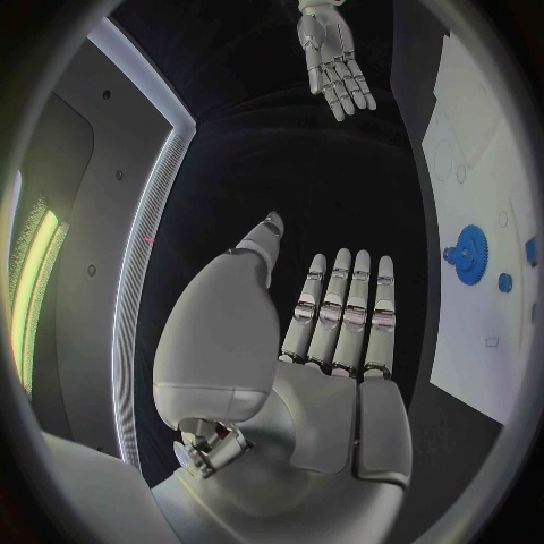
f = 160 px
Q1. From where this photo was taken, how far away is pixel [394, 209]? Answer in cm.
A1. 43.3 centimetres

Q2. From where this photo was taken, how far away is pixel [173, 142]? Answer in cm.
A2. 105.4 centimetres

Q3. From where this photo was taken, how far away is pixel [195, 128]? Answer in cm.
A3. 117.3 centimetres

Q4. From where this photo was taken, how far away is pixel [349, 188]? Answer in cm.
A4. 51.3 centimetres

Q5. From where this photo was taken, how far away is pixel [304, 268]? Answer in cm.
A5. 53.8 centimetres

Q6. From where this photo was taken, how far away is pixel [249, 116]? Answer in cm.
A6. 83.8 centimetres

